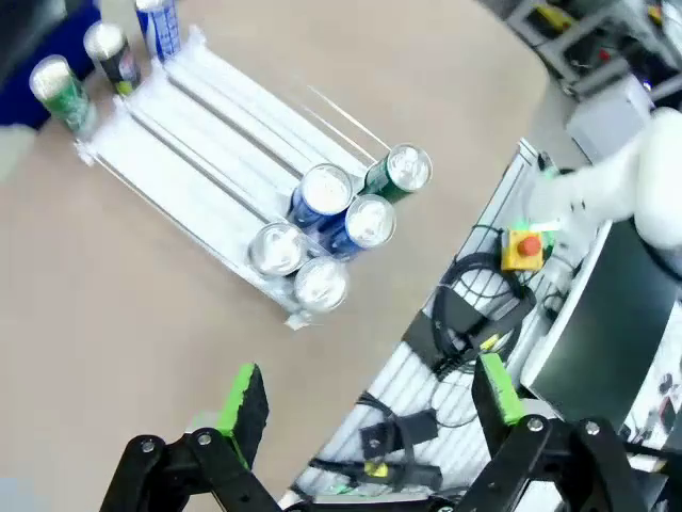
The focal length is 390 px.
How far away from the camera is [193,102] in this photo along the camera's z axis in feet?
1.54

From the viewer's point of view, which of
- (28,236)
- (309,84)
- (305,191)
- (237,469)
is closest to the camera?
(237,469)

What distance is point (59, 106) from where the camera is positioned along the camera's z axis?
1.106ft

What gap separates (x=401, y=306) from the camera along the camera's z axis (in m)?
0.53

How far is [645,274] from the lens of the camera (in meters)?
0.78

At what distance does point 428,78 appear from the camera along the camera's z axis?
1.889ft

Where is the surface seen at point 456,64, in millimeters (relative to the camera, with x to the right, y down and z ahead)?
(202, -343, 595)

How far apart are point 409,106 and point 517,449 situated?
56.2 centimetres

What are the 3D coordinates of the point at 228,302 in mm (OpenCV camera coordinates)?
(-141, 52, 469)

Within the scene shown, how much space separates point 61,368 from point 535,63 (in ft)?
3.21

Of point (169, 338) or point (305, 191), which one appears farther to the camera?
point (169, 338)

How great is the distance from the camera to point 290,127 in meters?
0.50

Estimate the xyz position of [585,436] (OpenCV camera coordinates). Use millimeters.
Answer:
(64, 46, 79)

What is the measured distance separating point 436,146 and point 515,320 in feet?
1.22

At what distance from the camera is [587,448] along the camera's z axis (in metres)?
0.08

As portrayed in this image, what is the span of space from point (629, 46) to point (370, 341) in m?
2.47

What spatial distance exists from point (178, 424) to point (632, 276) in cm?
101.1

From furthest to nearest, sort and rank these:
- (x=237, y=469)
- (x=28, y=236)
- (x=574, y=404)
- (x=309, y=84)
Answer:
1. (x=574, y=404)
2. (x=309, y=84)
3. (x=28, y=236)
4. (x=237, y=469)

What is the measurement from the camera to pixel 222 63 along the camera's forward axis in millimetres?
483

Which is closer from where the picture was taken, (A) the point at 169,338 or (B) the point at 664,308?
(A) the point at 169,338

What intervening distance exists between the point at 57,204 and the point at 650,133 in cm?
90.0

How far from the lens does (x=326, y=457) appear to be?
2.073 ft

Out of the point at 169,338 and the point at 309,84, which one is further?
the point at 309,84
